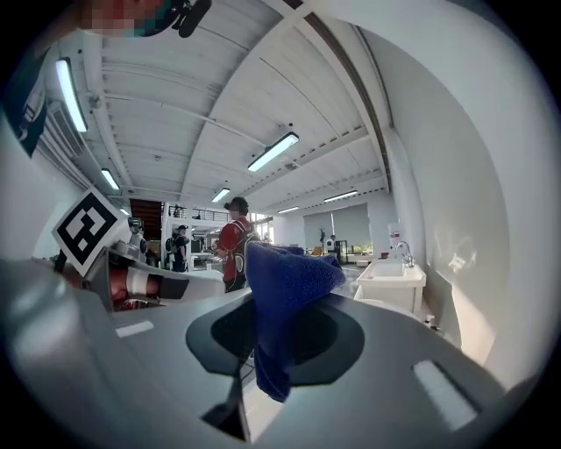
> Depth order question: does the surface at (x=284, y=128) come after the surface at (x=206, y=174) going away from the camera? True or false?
False
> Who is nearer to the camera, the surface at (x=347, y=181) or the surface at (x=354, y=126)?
The surface at (x=354, y=126)
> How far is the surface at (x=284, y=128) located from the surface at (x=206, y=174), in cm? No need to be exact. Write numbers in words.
Two hundred twenty-six centimetres
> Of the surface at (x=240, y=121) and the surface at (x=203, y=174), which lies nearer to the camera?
The surface at (x=240, y=121)
